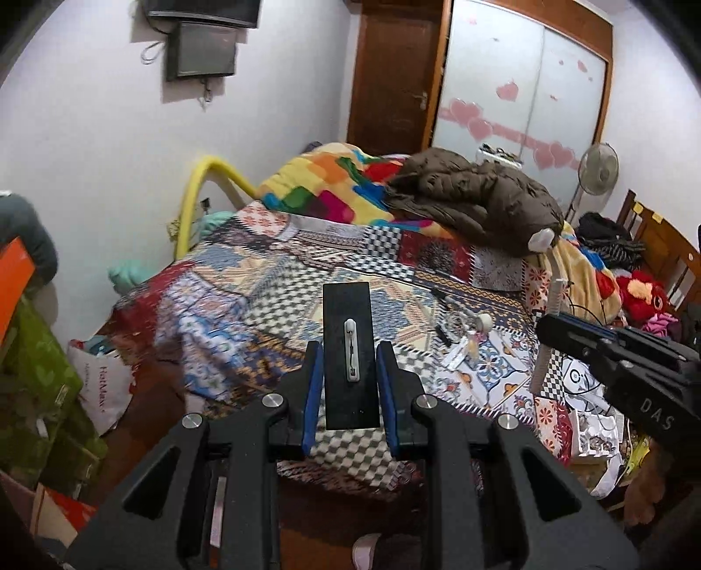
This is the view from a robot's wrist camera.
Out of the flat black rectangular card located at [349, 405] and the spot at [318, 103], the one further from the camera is the spot at [318, 103].
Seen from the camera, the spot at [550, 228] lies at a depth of 48.6 cm.
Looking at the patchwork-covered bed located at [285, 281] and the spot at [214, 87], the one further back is the spot at [214, 87].
